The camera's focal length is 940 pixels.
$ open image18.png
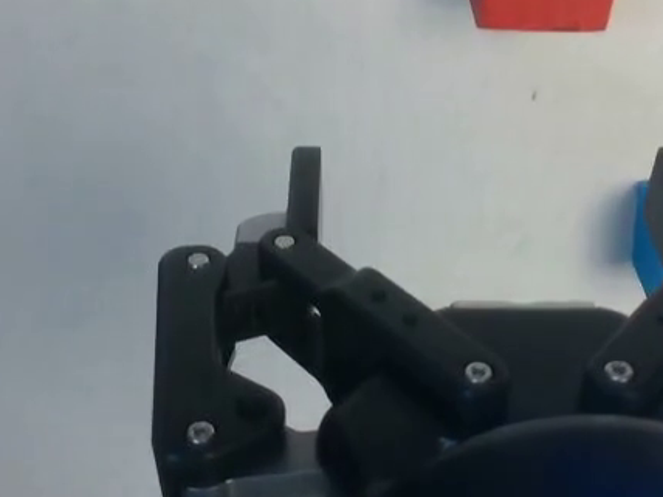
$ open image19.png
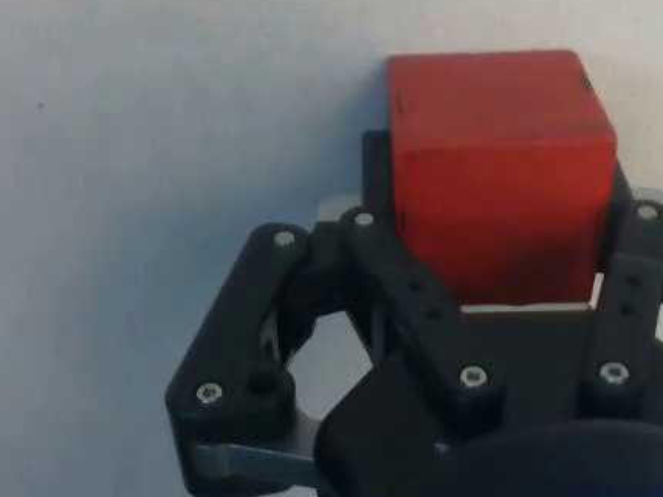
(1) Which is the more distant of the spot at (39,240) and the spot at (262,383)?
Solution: The spot at (39,240)
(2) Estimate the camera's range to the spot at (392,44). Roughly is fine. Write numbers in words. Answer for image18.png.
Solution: Forty-two centimetres
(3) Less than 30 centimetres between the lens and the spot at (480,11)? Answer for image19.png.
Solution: Yes
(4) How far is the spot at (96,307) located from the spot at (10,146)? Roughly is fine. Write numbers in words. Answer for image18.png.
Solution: Ten centimetres
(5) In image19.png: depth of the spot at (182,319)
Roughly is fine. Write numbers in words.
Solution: Thirty centimetres
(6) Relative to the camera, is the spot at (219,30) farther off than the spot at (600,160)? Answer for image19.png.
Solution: Yes
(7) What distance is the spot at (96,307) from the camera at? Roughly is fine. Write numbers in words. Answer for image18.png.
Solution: Fifty-one centimetres
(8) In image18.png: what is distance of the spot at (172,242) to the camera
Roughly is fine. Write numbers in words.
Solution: Forty-eight centimetres
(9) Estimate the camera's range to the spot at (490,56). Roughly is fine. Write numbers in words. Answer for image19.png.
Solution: Twenty-four centimetres
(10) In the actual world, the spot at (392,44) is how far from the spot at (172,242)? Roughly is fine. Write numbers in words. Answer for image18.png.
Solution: Fifteen centimetres
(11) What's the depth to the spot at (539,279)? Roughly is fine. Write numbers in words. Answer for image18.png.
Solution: Forty-nine centimetres
